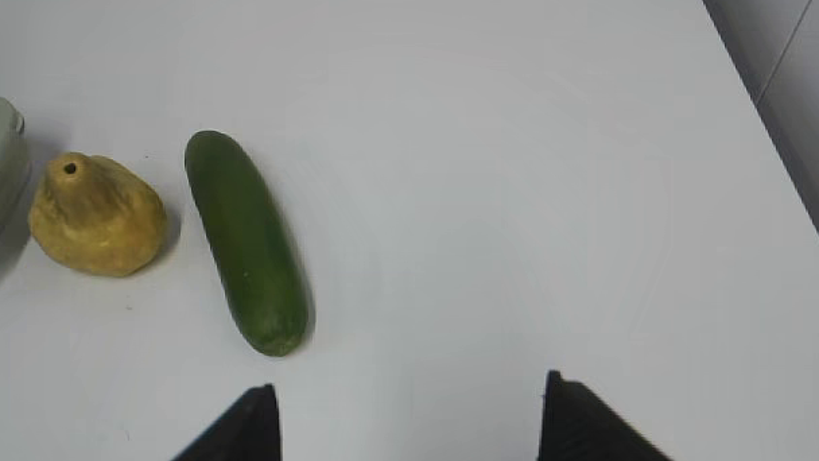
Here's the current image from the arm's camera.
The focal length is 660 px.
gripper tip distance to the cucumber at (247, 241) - 0.269 m
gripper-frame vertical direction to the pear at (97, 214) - down
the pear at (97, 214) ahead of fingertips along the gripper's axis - 0.245 m
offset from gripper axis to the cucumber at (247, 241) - 0.087 m left / 0.056 m down
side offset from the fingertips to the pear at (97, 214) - 0.163 m left
